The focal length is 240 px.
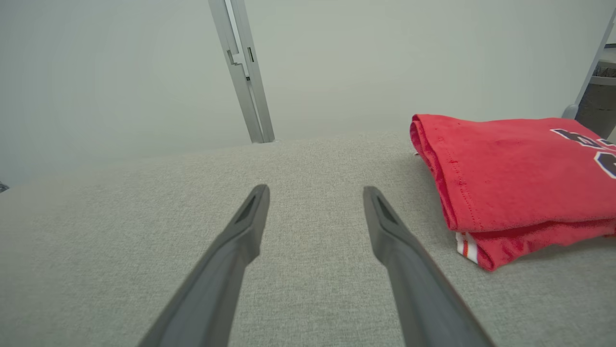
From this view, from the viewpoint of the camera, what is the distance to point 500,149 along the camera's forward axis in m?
0.21

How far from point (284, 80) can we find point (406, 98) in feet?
1.17

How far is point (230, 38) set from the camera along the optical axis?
0.60 metres

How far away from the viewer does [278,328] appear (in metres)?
0.17

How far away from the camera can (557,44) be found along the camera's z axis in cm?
61.3

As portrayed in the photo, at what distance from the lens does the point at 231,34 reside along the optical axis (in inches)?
23.53

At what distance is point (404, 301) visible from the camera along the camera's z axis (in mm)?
66

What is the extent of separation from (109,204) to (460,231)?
42.2 cm

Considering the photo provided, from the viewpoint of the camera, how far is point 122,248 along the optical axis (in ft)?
0.81

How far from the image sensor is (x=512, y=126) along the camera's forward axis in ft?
0.82

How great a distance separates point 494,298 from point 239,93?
2.239ft

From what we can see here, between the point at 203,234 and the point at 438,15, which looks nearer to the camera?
the point at 203,234

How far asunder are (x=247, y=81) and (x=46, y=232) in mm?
527

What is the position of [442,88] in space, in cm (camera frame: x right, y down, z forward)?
(38.4, -23.9, 67.7)

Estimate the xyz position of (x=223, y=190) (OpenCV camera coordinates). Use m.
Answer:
(-0.111, 0.024, 0.310)

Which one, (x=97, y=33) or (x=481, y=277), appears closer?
(x=481, y=277)

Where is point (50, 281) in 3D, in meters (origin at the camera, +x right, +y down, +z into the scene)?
(-0.265, 0.112, 0.227)

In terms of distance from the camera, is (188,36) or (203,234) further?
(188,36)

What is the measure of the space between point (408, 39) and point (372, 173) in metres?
0.50

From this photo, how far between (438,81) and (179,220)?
2.361ft

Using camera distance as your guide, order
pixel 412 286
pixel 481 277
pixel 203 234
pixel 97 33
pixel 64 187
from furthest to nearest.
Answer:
pixel 97 33 > pixel 64 187 > pixel 203 234 > pixel 481 277 > pixel 412 286

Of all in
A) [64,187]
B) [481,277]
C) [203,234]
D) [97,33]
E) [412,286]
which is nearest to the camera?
[412,286]

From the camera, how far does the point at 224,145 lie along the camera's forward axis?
75.6 centimetres
